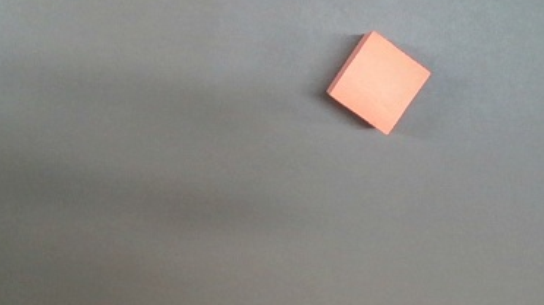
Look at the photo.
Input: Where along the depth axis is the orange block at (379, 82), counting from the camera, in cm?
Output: 46.2 cm
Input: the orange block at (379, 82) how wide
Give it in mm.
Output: 61 mm
